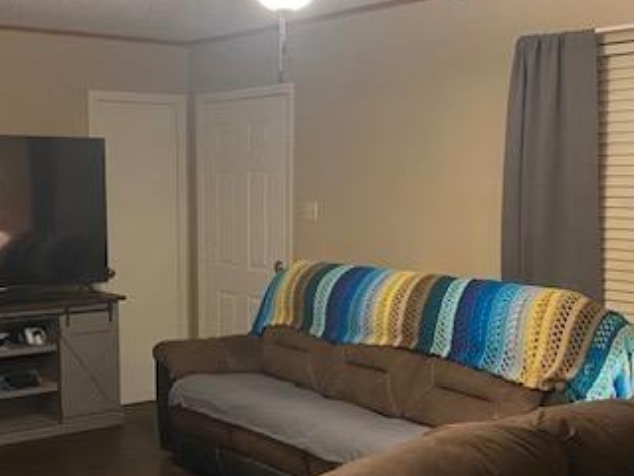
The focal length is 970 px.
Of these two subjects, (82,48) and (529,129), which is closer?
(529,129)

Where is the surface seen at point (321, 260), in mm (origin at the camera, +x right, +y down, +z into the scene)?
(26, 134, 5642)

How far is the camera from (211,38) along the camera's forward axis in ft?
20.7

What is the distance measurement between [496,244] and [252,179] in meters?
1.97

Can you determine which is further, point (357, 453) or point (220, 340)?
point (220, 340)

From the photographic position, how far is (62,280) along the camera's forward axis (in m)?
5.71

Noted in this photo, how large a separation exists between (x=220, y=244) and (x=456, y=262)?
6.74ft

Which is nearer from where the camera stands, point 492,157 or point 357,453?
point 357,453

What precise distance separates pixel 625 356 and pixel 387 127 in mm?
1887

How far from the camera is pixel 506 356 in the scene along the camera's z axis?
13.2 ft

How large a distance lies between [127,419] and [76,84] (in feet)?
6.93

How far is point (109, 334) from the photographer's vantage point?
224 inches

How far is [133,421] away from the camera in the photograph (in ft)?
19.4

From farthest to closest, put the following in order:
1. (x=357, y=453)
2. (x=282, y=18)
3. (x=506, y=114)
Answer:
1. (x=282, y=18)
2. (x=506, y=114)
3. (x=357, y=453)

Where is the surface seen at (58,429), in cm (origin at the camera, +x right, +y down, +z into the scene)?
(-151, 111, 553)

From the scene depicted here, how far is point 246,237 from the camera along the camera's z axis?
6.20m

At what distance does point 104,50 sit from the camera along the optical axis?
616 centimetres

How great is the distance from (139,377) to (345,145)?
2.22m

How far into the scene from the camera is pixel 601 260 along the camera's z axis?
422 cm

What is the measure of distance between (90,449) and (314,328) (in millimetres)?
1465

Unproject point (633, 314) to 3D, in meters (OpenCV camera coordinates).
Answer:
(1.31, 0.32, 4.13)

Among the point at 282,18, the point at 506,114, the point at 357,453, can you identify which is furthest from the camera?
the point at 282,18

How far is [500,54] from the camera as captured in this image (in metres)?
4.62
